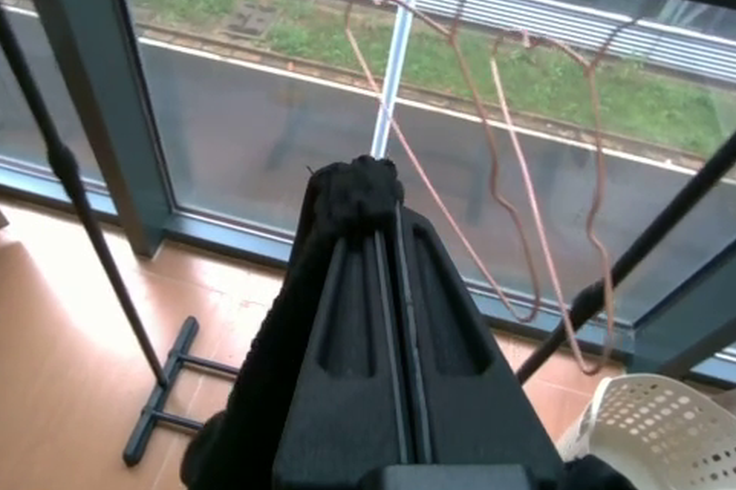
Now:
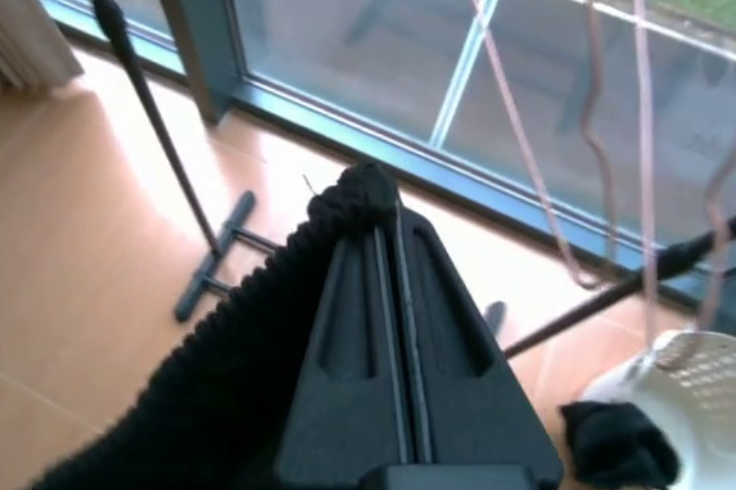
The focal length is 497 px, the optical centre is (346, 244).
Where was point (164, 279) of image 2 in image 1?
[108, 421]
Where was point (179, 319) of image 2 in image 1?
[129, 463]
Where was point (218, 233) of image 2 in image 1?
[163, 362]
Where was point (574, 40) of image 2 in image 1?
[466, 143]
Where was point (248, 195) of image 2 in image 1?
[190, 320]
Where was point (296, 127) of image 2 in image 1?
[231, 250]
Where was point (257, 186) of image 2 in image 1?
[198, 310]
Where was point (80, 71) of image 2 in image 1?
[5, 223]
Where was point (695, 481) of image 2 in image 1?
out of view
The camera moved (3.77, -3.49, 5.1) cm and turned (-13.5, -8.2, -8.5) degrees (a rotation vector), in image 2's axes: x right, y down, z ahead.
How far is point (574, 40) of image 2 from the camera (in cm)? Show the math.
In image 1: (466, 143)
Lens distortion: small
With the camera's turn undone = (466, 143) rotated by (13.5, 8.2, 8.5) degrees = (583, 32)
Shift in x = 583 - 574 = 9 px, too small to triangulate
Depth ≈ 96.0 cm
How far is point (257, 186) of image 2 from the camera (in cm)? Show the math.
In image 1: (198, 310)
Lens distortion: small
With the camera's turn undone = (198, 310) rotated by (13.5, 8.2, 8.5) degrees = (273, 176)
Shift in x = 273 - 257 = 16 px
Pixels from centre = 273 - 346 = -73 px
Depth = (focal length * move right - pixels from centre * move ahead) / shift = (497 * 3.77 - (-73) * 5.1) / 16 = (1873.69 - (-372.3)) / 16 = 2245.99 / 16 = 140.4 cm
